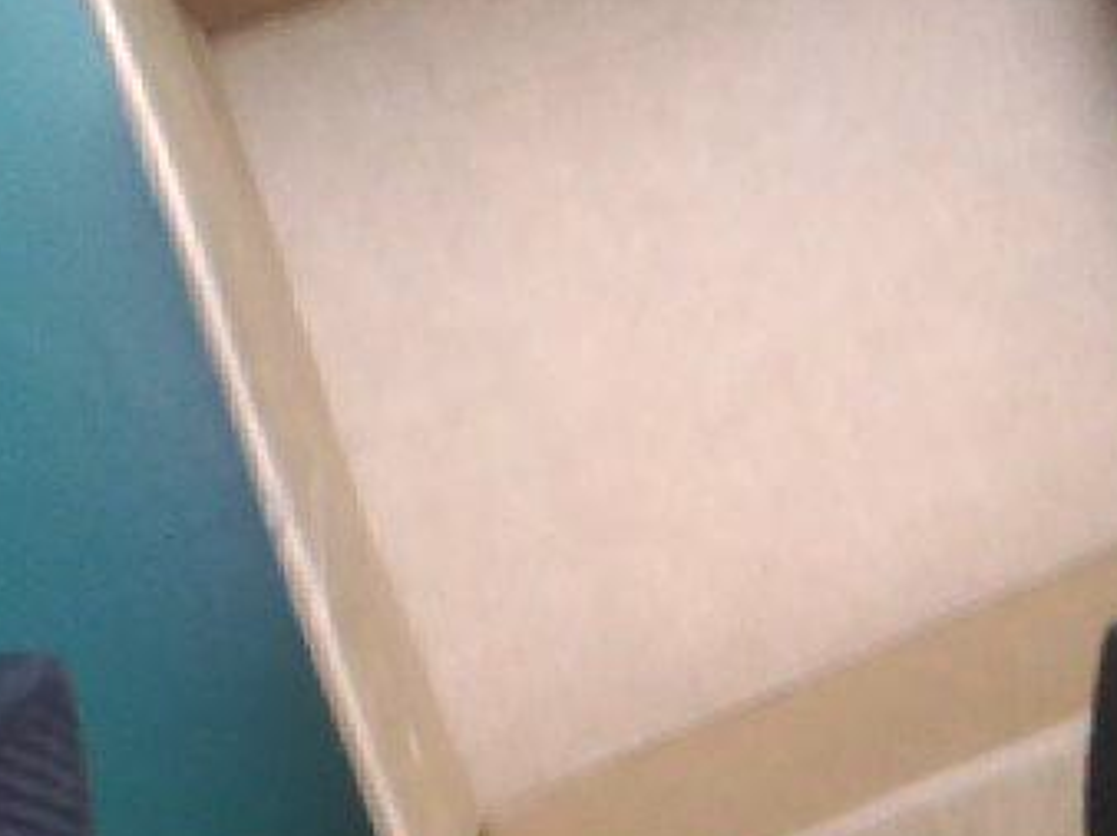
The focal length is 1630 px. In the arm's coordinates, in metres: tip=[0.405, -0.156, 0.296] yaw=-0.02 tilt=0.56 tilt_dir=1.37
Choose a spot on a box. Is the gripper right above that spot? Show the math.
Box: pixel (768, 292)
Where the gripper would land: (462, 685)
Error right in the picture: about 0.067 m
Error up in the picture: about 0.080 m
Picture right, in the arm's axes = (cos(yaw), sin(yaw)) = (cos(-0.02), sin(-0.02)) = (1.000, -0.020)
Picture up, in the arm's axes = (-sin(yaw), cos(yaw)) = (0.020, 1.000)
Move = error right * picture right + error up * picture up = 0.067 * (1.000, -0.020) + 0.080 * (0.020, 1.000) = (0.069, 0.079) m
Goal = tip + move = (0.405, -0.156) + (0.069, 0.079) = (0.474, -0.077) m
Length of the move = sqrt(0.069^2 + 0.079^2) = 0.105 m
Lined up (within 0.02 m)? 0.105 >= 0.02, so no
